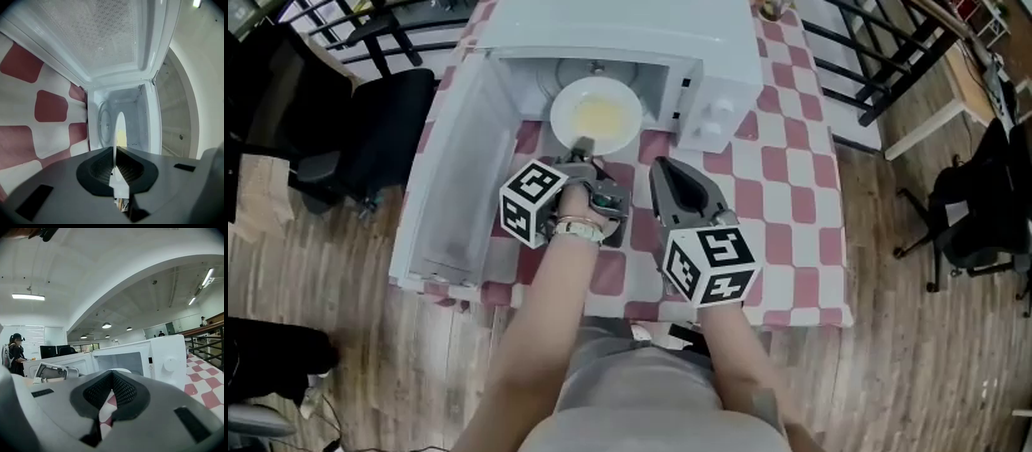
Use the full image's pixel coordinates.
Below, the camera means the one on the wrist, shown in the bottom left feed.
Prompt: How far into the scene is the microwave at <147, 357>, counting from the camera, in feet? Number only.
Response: 0.7

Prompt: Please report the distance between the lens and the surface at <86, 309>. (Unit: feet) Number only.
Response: 5.7

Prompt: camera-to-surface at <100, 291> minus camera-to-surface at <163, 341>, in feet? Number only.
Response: 4.0

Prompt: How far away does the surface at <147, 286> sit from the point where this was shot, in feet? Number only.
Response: 7.8

